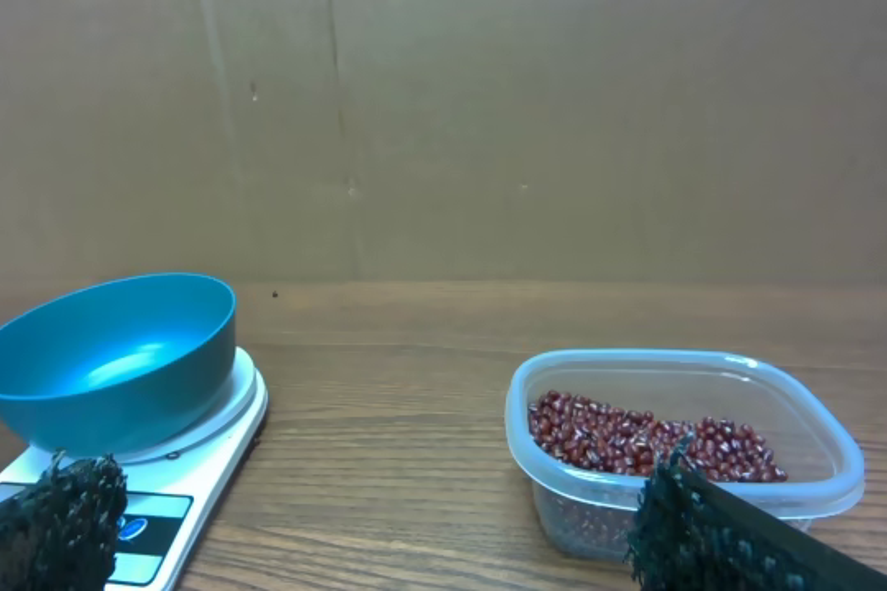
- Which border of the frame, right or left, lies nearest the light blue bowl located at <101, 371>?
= left
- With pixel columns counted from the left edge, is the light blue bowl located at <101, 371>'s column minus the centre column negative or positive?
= negative
